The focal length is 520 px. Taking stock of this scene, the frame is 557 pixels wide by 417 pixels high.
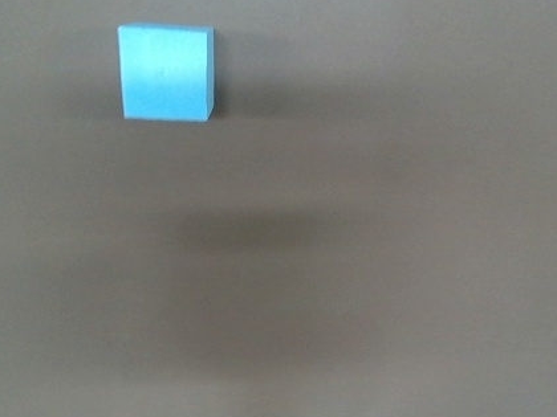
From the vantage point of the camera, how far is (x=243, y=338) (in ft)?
1.740

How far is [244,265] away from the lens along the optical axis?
498 mm

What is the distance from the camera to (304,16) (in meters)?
0.415

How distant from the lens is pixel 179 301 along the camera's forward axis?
1.674 ft

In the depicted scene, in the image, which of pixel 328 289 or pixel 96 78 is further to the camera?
pixel 328 289

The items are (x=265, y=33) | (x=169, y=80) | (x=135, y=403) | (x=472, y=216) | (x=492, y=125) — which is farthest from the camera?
(x=135, y=403)

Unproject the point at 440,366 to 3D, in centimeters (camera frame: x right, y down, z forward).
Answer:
(18.1, 17.6, 55.5)

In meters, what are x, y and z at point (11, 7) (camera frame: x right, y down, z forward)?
(-0.203, -0.152, 0.405)

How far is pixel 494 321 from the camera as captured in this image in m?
0.534

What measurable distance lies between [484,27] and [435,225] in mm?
176

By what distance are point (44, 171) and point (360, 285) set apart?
0.311 meters

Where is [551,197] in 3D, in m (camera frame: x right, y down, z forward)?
(0.258, -0.010, 0.481)

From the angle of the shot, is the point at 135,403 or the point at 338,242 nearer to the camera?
the point at 338,242

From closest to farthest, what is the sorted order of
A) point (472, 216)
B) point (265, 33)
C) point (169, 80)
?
point (169, 80)
point (265, 33)
point (472, 216)

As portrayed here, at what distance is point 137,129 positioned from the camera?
0.444 m

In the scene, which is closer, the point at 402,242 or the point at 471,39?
the point at 471,39

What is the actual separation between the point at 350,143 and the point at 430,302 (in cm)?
19.2

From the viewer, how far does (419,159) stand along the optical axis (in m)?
0.463

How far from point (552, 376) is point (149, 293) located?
0.461 metres

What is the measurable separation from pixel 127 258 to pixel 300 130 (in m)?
0.203

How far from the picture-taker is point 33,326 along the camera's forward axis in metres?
0.516

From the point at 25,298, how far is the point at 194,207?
196 mm

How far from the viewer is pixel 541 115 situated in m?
0.451
